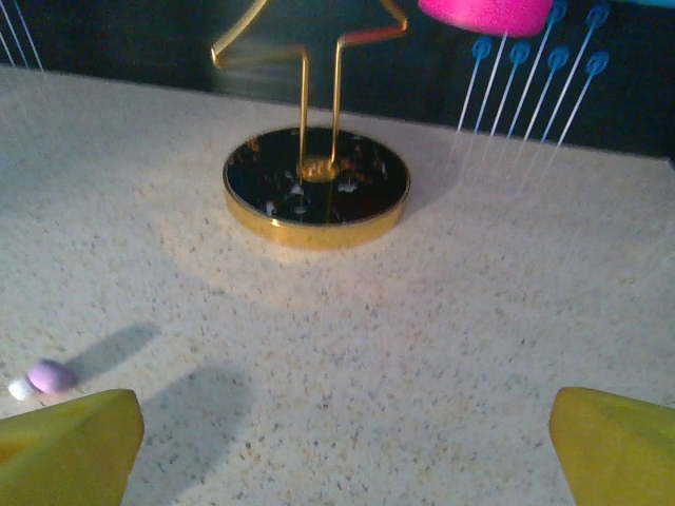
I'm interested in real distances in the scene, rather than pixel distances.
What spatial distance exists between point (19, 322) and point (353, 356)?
0.653ft

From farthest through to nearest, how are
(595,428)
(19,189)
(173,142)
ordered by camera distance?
(173,142) → (19,189) → (595,428)

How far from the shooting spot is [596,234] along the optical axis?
0.34 metres

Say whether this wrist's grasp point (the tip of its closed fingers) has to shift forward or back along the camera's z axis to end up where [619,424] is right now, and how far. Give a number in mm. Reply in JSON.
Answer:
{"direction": "back", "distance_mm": 21}

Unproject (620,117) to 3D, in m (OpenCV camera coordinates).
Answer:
(0.293, -0.145, 0.424)

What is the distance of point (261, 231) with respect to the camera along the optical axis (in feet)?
1.00

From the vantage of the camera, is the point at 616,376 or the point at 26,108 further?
the point at 26,108

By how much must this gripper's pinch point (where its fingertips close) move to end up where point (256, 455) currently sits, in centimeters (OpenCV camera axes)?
(-4.1, 6.1, 10.5)

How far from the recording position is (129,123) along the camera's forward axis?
0.42m

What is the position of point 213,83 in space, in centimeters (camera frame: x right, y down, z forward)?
(-14.5, -20.1, 47.4)

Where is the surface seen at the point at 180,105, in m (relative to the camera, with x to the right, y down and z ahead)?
(-0.175, -0.167, 0.453)

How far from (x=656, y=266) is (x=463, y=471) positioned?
0.24 metres

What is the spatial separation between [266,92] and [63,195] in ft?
0.79

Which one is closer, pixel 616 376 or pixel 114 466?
pixel 114 466

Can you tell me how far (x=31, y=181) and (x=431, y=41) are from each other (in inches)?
15.19

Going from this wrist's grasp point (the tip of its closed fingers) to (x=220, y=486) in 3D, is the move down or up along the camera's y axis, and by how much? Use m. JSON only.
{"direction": "down", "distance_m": 0.070}

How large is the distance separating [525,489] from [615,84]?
0.40 m

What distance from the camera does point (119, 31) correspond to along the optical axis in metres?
0.45

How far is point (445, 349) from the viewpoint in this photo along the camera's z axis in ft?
0.82

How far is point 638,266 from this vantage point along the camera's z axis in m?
0.32

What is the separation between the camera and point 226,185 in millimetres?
320

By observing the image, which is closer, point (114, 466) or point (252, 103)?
point (114, 466)

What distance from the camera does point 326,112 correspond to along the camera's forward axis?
46.7cm

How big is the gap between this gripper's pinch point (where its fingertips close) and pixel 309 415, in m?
0.13

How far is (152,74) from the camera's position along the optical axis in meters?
0.48

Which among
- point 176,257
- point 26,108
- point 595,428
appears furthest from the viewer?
point 26,108

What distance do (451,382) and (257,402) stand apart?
0.11m
